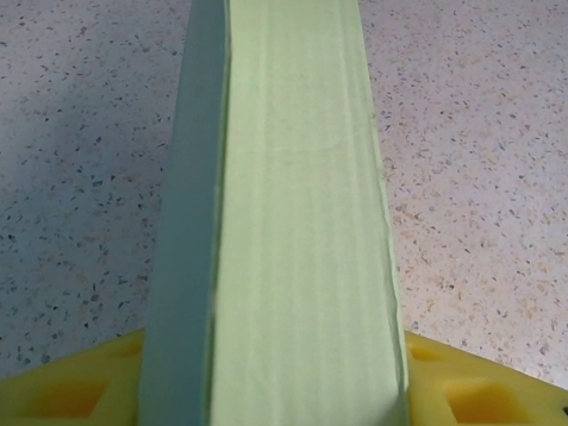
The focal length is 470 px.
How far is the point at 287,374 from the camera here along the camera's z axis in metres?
0.06

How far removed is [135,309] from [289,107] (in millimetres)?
142

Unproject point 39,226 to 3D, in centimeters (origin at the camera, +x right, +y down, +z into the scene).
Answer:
(-11.2, 0.6, 20.8)

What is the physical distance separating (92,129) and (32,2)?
0.403 ft

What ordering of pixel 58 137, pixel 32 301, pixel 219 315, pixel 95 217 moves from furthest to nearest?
pixel 58 137
pixel 95 217
pixel 32 301
pixel 219 315

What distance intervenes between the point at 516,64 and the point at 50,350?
31.5cm

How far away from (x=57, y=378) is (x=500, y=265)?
0.673 ft

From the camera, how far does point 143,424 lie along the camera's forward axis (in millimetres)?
60

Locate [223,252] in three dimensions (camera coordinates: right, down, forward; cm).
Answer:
(-0.9, 0.6, 6.7)

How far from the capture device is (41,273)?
0.20 metres

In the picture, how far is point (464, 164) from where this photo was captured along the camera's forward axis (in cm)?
25.4

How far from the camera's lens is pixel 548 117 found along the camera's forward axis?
28.1 centimetres

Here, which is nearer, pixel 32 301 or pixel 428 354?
pixel 428 354

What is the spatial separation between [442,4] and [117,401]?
1.158ft

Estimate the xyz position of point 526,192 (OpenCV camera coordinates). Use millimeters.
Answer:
(128, -11, 248)

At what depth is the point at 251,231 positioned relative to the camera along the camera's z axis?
0.227ft

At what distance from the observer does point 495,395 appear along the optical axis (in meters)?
0.07

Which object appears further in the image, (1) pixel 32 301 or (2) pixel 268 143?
(1) pixel 32 301

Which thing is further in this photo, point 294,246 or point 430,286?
point 430,286

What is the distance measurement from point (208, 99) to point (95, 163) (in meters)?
0.17

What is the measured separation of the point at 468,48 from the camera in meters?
0.31

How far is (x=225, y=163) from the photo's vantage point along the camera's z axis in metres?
0.07

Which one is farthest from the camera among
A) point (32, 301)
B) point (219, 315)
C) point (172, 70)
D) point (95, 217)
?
point (172, 70)
